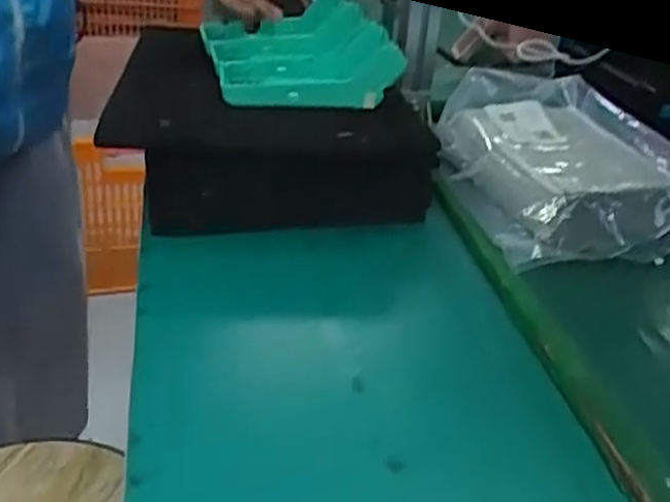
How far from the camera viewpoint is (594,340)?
66.8 centimetres

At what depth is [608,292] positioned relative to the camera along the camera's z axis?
0.649m

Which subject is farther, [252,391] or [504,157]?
[504,157]

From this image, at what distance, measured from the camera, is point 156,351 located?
0.554 meters

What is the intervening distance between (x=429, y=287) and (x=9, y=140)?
550 mm

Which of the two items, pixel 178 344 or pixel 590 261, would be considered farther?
pixel 590 261

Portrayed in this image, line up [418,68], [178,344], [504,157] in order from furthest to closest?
[418,68]
[504,157]
[178,344]

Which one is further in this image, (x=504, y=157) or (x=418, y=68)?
(x=418, y=68)

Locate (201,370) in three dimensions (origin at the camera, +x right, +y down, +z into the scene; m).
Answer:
(-0.102, 0.091, 0.576)

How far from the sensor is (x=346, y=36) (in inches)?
31.13

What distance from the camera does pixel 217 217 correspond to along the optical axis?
67.4cm

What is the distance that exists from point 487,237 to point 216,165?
23.0 centimetres

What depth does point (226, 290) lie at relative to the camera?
0.585 meters

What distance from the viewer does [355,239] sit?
0.668m

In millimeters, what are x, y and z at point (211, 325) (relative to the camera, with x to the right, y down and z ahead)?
(-94, 57, 571)

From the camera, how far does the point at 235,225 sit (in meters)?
0.693

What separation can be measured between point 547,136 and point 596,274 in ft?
0.596

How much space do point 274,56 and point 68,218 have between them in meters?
0.444

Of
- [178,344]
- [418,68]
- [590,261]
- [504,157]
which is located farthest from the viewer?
[418,68]

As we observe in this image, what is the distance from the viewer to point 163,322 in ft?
1.812

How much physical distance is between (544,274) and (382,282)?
0.440 ft

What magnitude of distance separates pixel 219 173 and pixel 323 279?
0.121 metres

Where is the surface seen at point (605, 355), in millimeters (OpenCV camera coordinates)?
(241, 94, 677)
